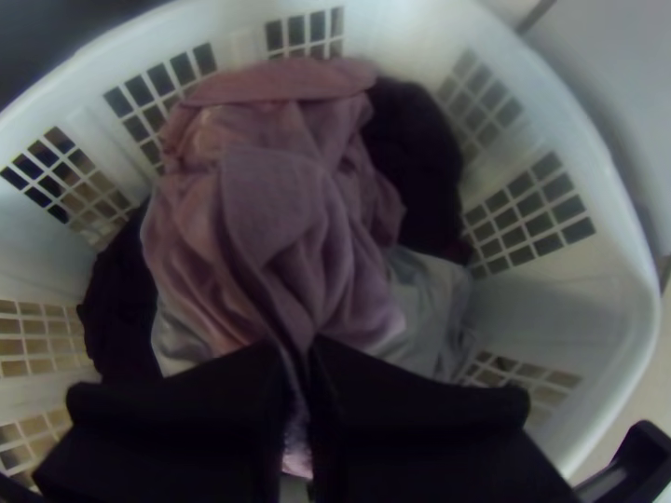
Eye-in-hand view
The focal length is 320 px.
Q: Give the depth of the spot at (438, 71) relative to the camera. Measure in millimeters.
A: Roughly 280 millimeters
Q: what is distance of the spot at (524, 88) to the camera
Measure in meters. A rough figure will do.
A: Roughly 0.21 meters
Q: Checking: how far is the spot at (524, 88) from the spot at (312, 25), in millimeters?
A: Roughly 193 millimeters
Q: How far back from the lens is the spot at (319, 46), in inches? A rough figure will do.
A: Roughly 10 inches
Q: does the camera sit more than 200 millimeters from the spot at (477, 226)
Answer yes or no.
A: Yes
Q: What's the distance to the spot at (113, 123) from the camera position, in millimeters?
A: Roughly 214 millimeters
